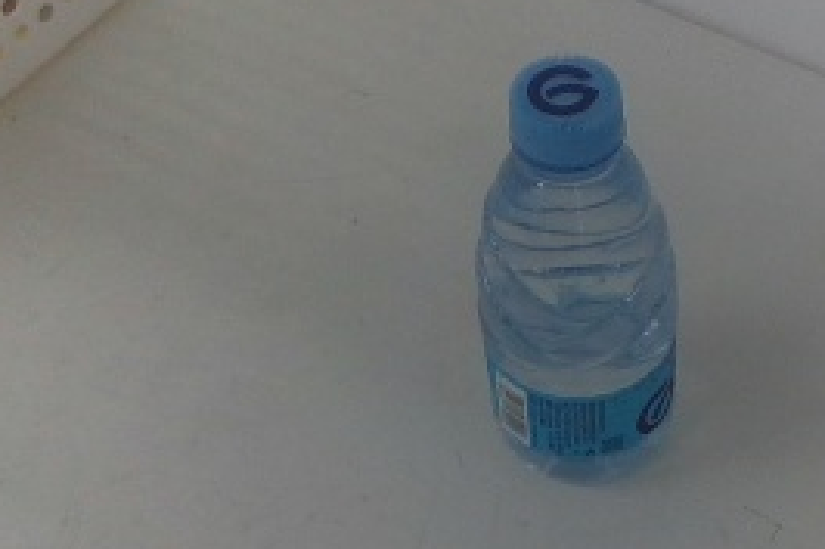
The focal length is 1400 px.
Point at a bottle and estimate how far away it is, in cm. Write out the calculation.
Location: (575, 262)
Edges: (479, 268), (674, 268)
Size in the image = 674 − 479 = 195 px
True size ≈ 6.0 cm
Depth = focal length × true size / size in the image = 1400 × 6.0 / 195 = 43.1 cm
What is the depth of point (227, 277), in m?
0.547
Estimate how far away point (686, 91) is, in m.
0.604
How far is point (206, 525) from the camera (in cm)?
48.3
